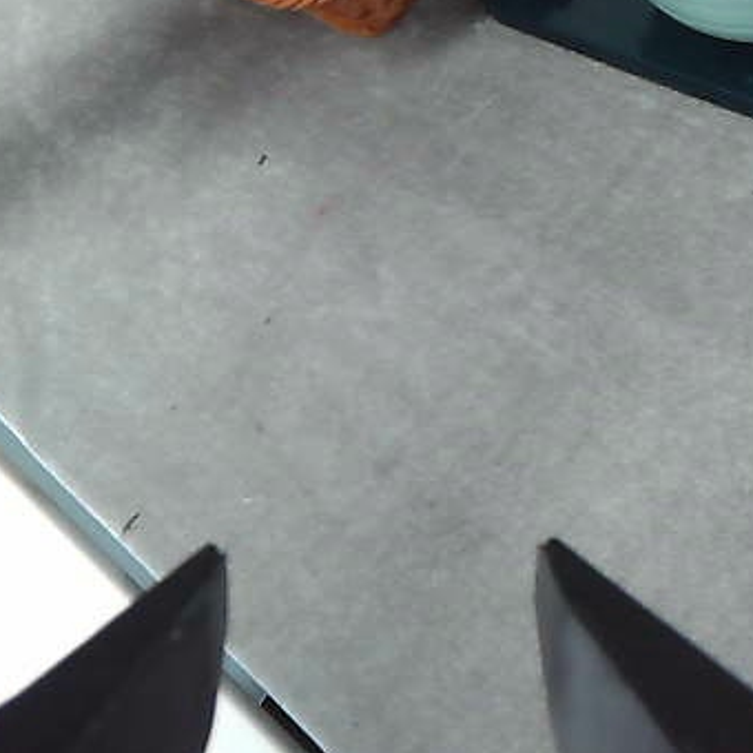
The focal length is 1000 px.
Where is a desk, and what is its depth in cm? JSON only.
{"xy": [492, 364], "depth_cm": 34.1}
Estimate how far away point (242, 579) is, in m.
0.345
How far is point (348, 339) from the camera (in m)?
0.368
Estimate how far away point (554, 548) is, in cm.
12.1
